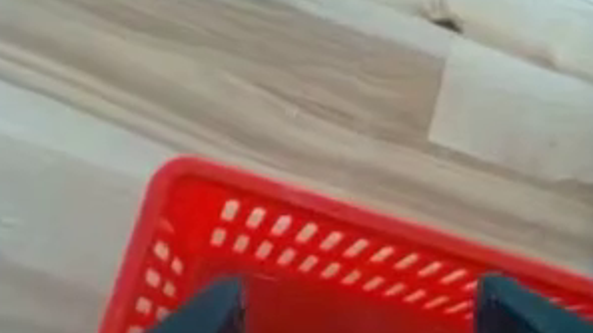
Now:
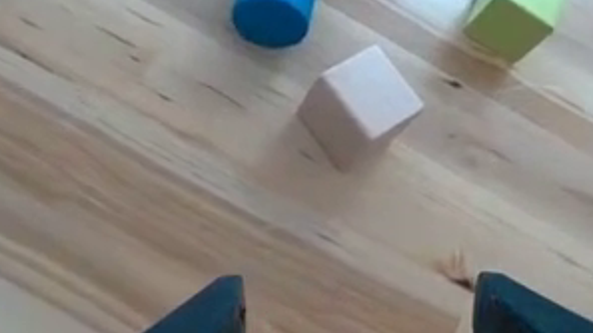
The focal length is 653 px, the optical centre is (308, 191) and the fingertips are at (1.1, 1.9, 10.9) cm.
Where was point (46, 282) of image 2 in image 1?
[14, 67]
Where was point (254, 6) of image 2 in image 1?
out of view
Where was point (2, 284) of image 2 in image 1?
out of view
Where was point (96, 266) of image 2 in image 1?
[63, 47]
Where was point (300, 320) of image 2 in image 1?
[279, 75]
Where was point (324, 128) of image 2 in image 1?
out of view
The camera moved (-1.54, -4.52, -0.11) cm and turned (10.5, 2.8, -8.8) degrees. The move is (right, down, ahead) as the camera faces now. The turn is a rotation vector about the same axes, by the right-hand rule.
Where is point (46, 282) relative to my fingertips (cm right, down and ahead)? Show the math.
Same point in image 1: (14, 67)
Lens distortion: small
With the camera's turn undone = (14, 67) rotated by (-10.5, -2.8, 8.8) degrees = (-4, 141)
Parallax in y = 141 - 282 = -141 px
Pixels from centre = 141 - 191 = -50 px
Depth = (focal length * move down - pixels from centre * move ahead) / parallax = (653 * (-4.52) - (-50) * (-0.11)) / (-141) = (-2951.56 - 5.5) / (-141) = -2957.06 / (-141) = 21.0 cm
Right of the camera = (x - centre x) * depth / focal length = (46 - 308) * 21.0 / 653 = -8.4 cm
Down from the camera = (y - centre y) * depth / focal length = (282 - 191) * 21.0 / 653 = 2.9 cm
Offset = (right, down, depth) - fingertips = (-8.4, 2.9, 21.0) - (1.1, 1.9, 10.9) = (-9.5, 1.0, 10.1) cm
If I closed now, would that point be between the fingertips? no
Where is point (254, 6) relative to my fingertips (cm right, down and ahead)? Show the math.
Same point in image 1: out of view, so can't triangulate
Depth by eye ~ 24.2 cm
Right of the camera = (x - centre x) * depth / focal length = (254 - 308) * 24.2 / 653 = -2.0 cm
Down from the camera = (y - centre y) * depth / focal length = (6 - 191) * 24.2 / 653 = -6.9 cm
Offset = (right, down, depth) - fingertips = (-2.0, -6.9, 24.2) - (1.1, 1.9, 10.9) = (-3.1, -8.8, 13.3) cm
If I closed now, would that point be between the fingertips? no
